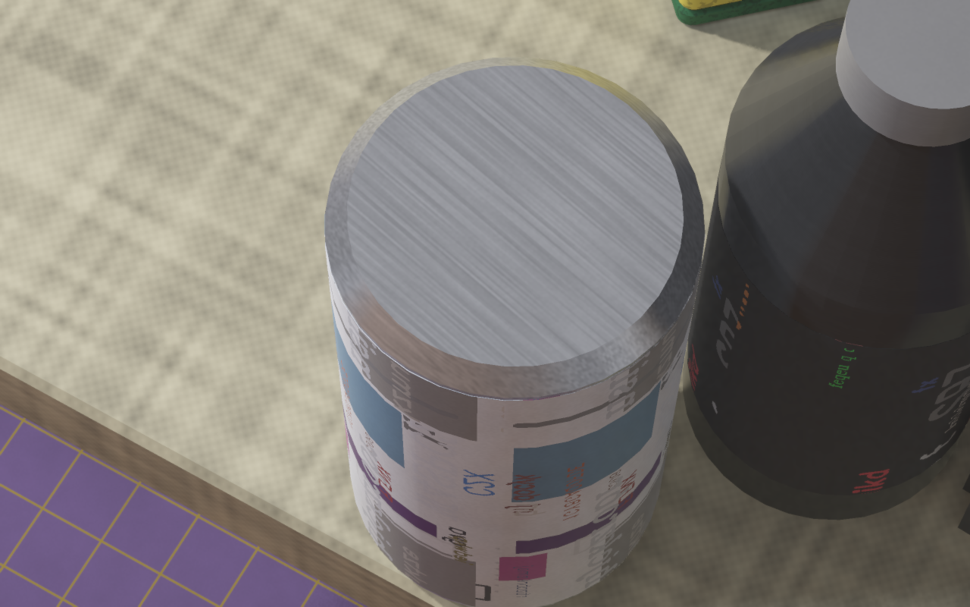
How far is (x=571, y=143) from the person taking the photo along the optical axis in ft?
1.521

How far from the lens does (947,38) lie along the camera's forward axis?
440 mm

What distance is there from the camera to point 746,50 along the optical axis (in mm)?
612

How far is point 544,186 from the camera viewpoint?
0.460 m

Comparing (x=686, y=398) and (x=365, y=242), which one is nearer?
(x=365, y=242)

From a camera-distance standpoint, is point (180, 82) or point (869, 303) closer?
point (869, 303)

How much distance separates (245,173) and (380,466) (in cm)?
11.4

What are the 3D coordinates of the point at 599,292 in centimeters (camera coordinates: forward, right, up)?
(45.2, 1.9, 0.2)

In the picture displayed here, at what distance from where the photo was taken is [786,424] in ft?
1.722

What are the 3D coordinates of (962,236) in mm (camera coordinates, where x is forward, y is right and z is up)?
(461, 83, 12)

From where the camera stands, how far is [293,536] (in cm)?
56.9

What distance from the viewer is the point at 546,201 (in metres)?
0.459

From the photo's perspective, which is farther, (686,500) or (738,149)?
(686,500)

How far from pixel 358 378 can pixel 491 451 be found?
0.029 meters

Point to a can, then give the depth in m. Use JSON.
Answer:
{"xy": [511, 324], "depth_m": 0.449}

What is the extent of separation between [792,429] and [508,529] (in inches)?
2.45

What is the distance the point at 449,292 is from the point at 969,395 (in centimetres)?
12.7

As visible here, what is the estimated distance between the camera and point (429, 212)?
18.02 inches
